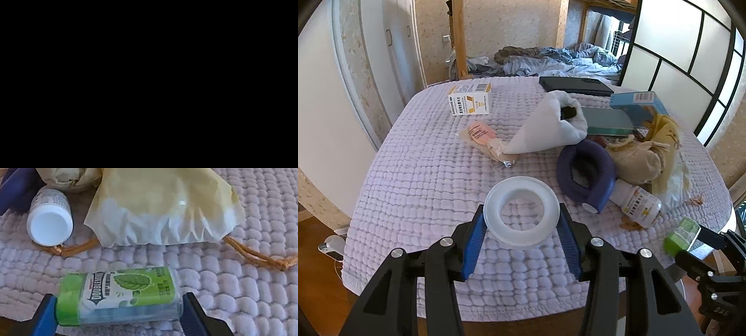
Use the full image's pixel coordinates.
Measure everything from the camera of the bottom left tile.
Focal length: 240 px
**Question:** How big is the green gum container seen at (119, 297) along its longest side?
**Answer:** 2.3 in.

**Question:** For this image, determine the depth of the green gum container seen at (119, 297).
**Answer:** 4.4 in.

